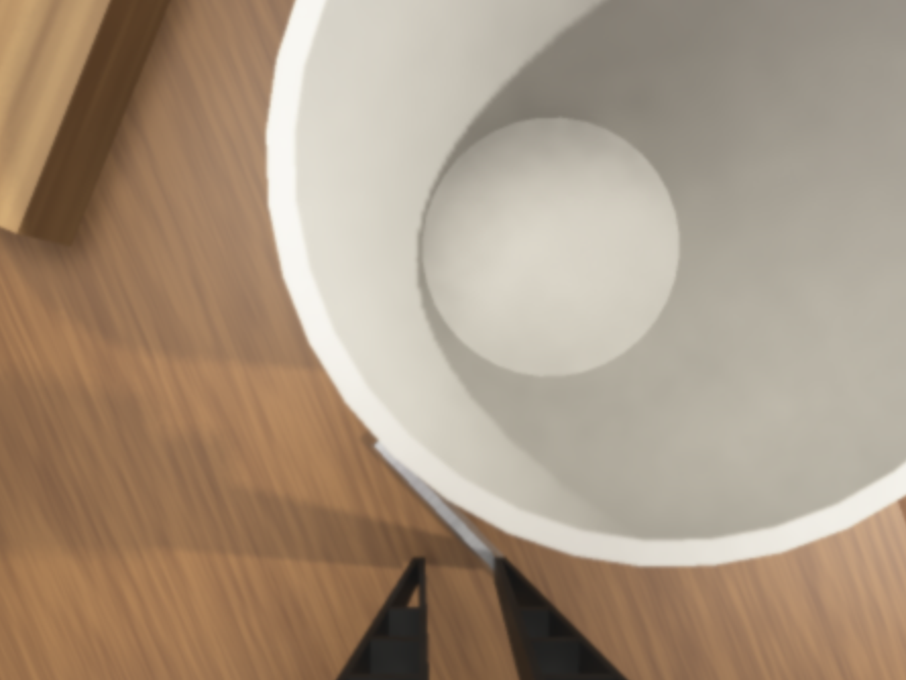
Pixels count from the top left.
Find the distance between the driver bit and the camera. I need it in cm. From the lens, the driver bit is about 16.0 cm away.
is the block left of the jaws Yes
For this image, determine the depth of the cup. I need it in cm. In this image, the depth of the cup is roughly 15.7 cm.
